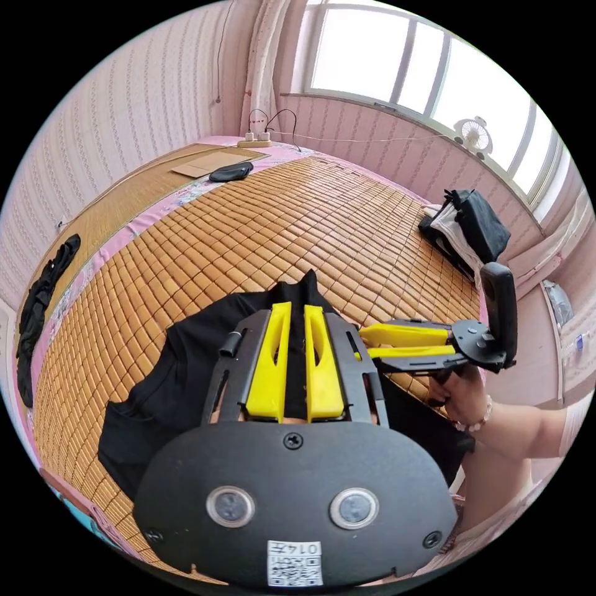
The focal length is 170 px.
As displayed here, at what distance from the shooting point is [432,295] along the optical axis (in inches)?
12.81

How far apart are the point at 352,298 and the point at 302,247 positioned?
0.146 metres

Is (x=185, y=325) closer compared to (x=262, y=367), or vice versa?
(x=262, y=367)

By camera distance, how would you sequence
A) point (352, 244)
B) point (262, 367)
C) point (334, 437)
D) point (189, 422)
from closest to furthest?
point (334, 437) → point (262, 367) → point (189, 422) → point (352, 244)

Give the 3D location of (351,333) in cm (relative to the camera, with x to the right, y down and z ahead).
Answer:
(2.9, 1.6, 9.4)

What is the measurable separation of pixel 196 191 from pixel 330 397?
0.665 metres

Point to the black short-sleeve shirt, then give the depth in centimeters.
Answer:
(161, 385), 18.8 centimeters

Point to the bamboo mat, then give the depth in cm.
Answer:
(279, 217), 39.2 cm

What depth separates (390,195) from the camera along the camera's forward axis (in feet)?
1.833

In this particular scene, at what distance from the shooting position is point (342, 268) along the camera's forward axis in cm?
33.0

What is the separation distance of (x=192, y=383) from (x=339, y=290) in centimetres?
27.6

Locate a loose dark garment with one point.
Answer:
(43,292)

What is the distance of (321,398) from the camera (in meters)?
0.064

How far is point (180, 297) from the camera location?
10.36 inches

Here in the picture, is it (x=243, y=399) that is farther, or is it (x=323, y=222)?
(x=323, y=222)

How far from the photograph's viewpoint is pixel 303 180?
518 mm

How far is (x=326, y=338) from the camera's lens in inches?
3.63

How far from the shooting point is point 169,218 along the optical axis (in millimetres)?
369

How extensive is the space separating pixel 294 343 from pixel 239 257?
7.78 inches

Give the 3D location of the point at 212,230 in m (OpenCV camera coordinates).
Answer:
(-0.201, -0.168, 0.351)
